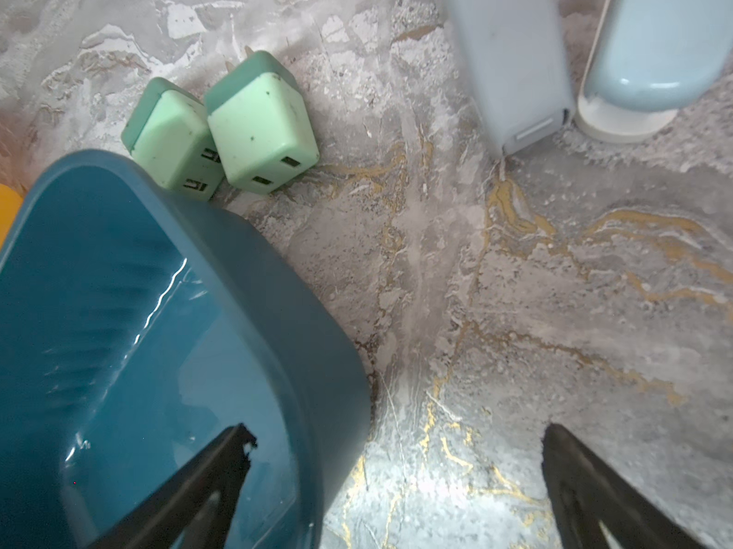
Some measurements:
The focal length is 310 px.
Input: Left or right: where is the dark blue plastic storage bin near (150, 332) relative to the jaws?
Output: left
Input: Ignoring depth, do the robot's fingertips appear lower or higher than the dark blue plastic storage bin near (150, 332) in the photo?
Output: lower
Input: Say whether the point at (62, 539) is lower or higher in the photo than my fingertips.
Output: lower
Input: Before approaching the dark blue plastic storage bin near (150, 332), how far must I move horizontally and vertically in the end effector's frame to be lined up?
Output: left by 15.3 centimeters, then down by 3.0 centimeters
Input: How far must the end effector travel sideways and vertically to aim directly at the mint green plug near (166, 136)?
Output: left by 11.7 centimeters, then up by 7.4 centimeters
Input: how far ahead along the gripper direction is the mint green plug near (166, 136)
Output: 10.1 centimeters
